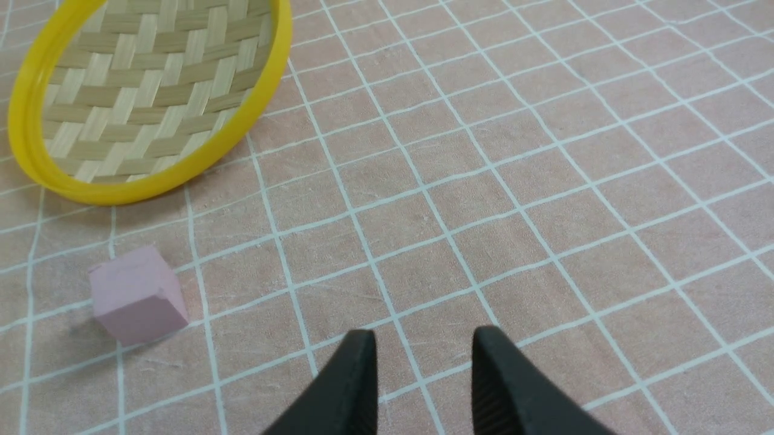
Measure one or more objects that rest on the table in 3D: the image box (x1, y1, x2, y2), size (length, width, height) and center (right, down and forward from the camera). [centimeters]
- pink cube: [89, 246, 188, 346], [3.8, 3.6, 3.4], [-12.9, 4.4, 29.6] cm

